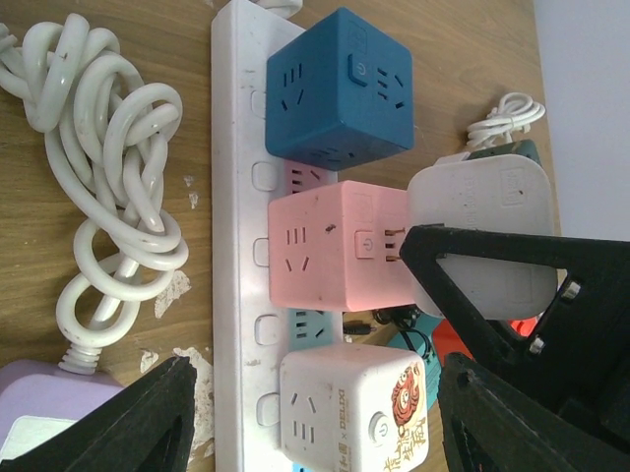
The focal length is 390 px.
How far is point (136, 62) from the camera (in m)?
0.202
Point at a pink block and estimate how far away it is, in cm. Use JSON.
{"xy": [336, 235], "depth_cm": 17.2}
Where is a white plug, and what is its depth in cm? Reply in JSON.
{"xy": [352, 398], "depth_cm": 16.7}
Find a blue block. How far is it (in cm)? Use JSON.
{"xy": [340, 83], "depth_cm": 17.5}
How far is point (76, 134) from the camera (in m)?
0.154
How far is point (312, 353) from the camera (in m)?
0.202
